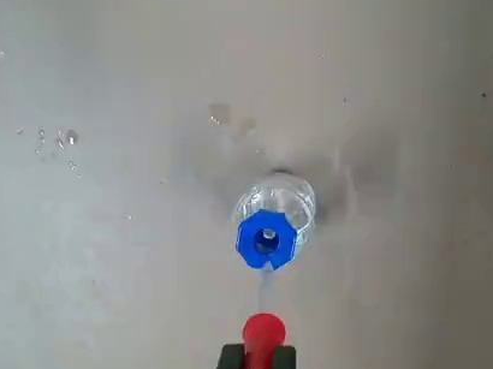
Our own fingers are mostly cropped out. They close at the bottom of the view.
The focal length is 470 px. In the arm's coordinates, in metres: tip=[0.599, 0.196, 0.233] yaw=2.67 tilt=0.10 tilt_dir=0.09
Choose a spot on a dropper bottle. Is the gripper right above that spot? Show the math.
Dropper bottle: at (274, 221)
Spot straight below the gripper: (290, 262)
Offset right in the image ≈ -0.009 m
Offset up in the image ≈ 0.025 m
Image right, in the arm's axes = (cos(yaw), sin(yaw)) = (cos(2.67), sin(2.67)) = (-0.891, 0.454)
Image up, in the arm's axes = (-sin(yaw), cos(yaw)) = (-0.454, -0.891)
Move = offset right × image right + offset up × image up = -0.009 × (-0.891, 0.454) + 0.025 × (-0.454, -0.891) = (-0.003, -0.026) m
New position = tip + move = (0.599, 0.196) + (-0.003, -0.026) = (0.596, 0.170) m
Length of the move = √((-0.003)² + (-0.026)²) = 0.026 m
Lined up (within 0.02 m)? 0.026 ≥ 0.02, so no
